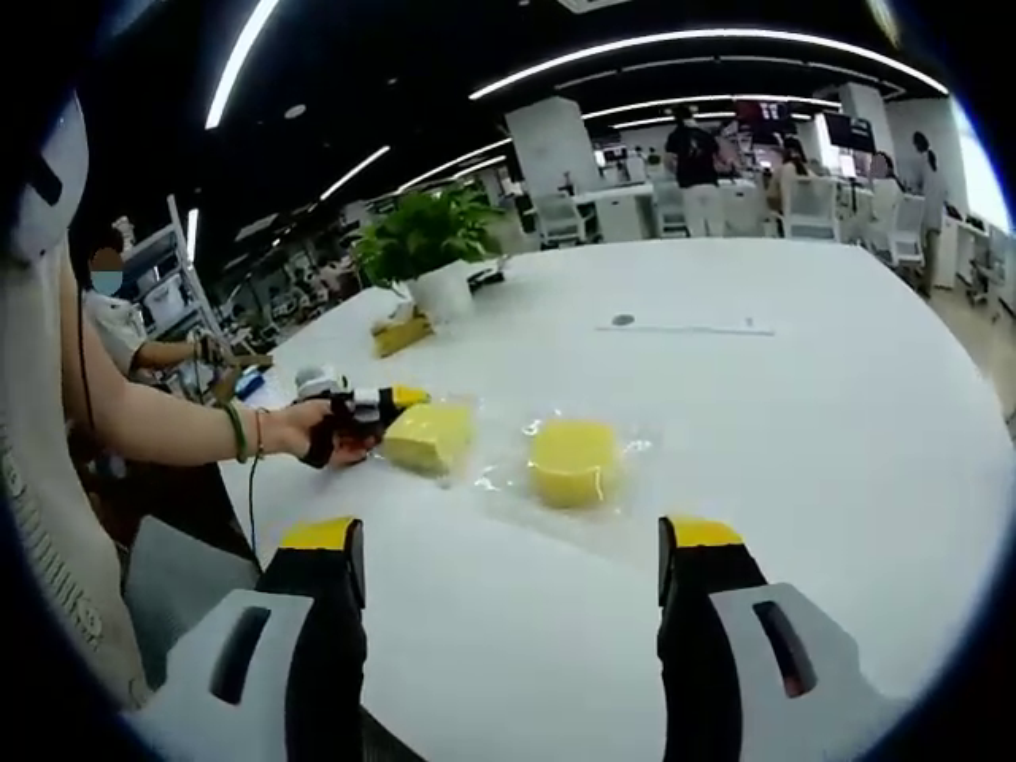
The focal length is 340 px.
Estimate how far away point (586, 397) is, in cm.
39.7
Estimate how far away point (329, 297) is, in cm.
503.5
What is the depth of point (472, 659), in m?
0.174
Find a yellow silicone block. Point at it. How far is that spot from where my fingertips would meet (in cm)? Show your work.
Where the fingertips would meet: at (538, 512), depth ≈ 12.8 cm
Yellow silicone block: at (573, 453), depth ≈ 27.5 cm
Forward = object depth - fingertip depth = 27.5 - 12.8 = 14.7 cm
Right of the fingertips ≈ 4.2 cm
Down from the fingertips ≈ 1.0 cm
Straight-line distance = √(forward² + right² + down²) = √(14.7² + 4.2² + 1.0²) = 15.3 cm
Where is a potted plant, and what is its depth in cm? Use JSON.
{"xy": [421, 246], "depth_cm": 62.8}
